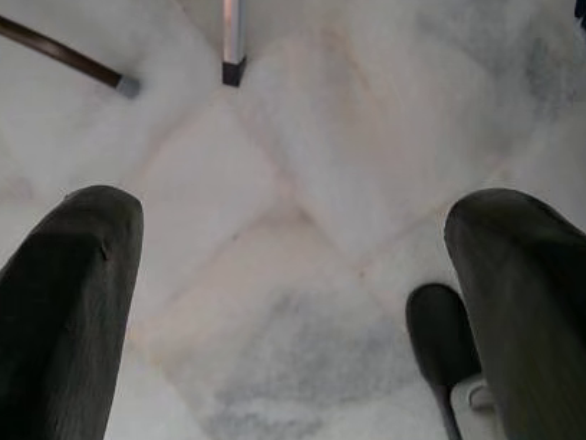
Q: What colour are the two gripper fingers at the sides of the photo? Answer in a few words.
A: Black or dark grey
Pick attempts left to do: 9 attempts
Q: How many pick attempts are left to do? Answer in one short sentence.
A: There are 9 pick attempts left to do.
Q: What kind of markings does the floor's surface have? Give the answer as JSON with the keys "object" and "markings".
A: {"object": "floor", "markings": "cloudy, marble-like patches"}
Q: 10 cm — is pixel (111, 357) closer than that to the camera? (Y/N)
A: Y
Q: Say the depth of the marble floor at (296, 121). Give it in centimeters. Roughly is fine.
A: 69 cm
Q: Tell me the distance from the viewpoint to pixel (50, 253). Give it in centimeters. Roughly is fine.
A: 7 cm
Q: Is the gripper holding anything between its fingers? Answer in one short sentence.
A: No, there is nothing held between the gripper's fingers.
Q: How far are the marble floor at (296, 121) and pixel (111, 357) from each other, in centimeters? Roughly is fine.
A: 62 cm
